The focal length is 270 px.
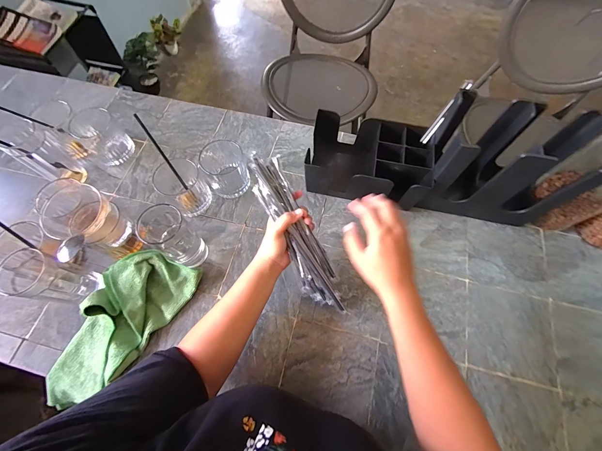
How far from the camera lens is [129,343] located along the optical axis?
1.501 ft

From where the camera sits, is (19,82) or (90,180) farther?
(19,82)

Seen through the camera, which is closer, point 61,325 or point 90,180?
point 61,325

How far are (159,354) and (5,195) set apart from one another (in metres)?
0.585

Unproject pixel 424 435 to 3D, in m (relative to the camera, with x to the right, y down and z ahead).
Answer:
(0.141, 0.241, 0.314)

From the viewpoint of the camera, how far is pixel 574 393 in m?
0.451

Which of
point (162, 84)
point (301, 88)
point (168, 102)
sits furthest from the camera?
point (162, 84)

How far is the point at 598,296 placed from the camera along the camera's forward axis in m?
0.513

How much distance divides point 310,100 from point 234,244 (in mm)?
1087

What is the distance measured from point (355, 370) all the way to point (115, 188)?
2.033 feet

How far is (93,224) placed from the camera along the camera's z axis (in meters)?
0.421

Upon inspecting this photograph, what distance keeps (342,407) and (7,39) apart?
6.418 feet

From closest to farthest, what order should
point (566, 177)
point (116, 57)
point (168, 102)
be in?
1. point (566, 177)
2. point (168, 102)
3. point (116, 57)

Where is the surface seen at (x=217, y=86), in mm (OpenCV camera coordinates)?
(-637, -1058, 2085)

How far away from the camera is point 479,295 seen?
0.511 metres

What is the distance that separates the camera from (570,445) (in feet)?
1.391

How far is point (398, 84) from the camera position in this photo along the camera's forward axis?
2.303 meters

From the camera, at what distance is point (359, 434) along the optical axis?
0.290 m

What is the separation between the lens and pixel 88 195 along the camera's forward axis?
19.25 inches

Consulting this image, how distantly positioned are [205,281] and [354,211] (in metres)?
0.312

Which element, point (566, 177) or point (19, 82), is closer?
point (566, 177)

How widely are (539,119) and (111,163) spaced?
1447 millimetres

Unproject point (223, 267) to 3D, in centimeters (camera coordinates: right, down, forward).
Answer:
(-15.0, 8.2, 53.0)
